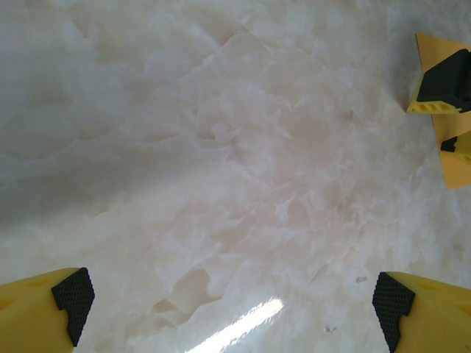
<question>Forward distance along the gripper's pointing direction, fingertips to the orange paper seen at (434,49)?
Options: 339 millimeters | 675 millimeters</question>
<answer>339 millimeters</answer>
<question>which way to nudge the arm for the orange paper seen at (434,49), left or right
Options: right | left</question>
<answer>right</answer>
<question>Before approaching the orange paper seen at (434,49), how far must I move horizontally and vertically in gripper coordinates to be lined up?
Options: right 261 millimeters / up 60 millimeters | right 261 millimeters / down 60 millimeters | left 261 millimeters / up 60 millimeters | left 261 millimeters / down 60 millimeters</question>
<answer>right 261 millimeters / up 60 millimeters</answer>
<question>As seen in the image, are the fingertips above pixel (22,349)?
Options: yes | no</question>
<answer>yes</answer>
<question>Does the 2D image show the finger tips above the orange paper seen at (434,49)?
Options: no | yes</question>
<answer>no</answer>
